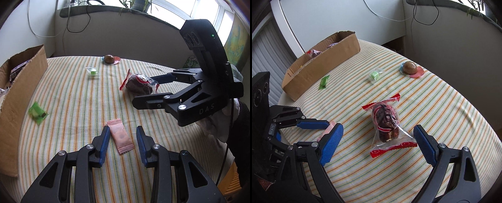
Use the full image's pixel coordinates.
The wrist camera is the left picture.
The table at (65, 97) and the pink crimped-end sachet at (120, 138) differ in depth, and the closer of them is the pink crimped-end sachet.
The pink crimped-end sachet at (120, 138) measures 20 mm across.
